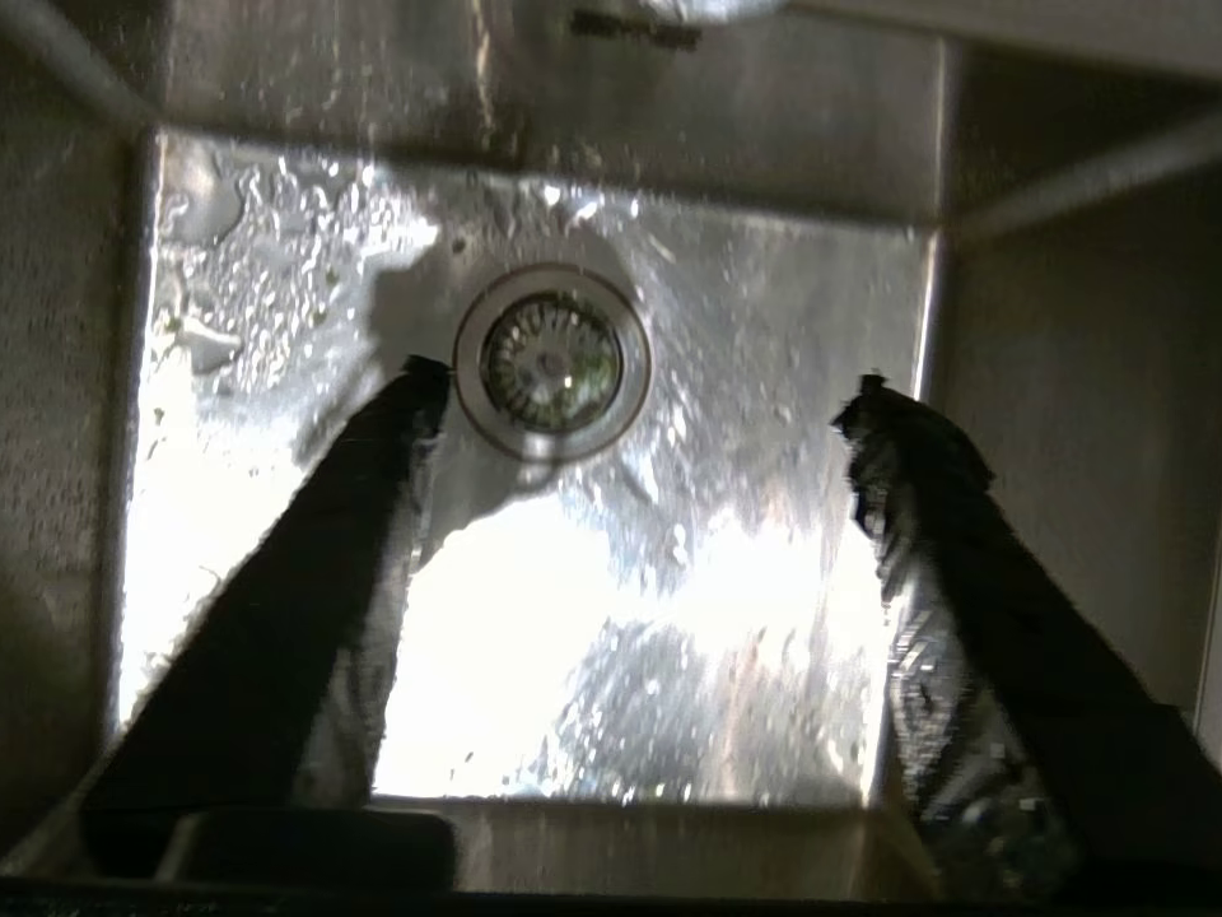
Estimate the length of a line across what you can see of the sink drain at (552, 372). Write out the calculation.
Actual size ≈ 11.5 cm
Edges: (533, 268), (569, 457)
Size in pixels = sqrt((569 - 533)^2 + (457 - 268)^2) = 192 px
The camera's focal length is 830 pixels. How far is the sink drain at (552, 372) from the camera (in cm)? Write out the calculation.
Depth = focal length * actual size / size in pixels = 830 * 11.5 / 192 = 49.7 cm
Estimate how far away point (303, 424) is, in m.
0.495
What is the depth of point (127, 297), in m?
0.478
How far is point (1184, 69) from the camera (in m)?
0.309
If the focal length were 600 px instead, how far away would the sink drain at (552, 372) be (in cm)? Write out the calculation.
Depth = focal length * actual size / size in pixels = 600 * 11.5 / 192 = 35.9 cm
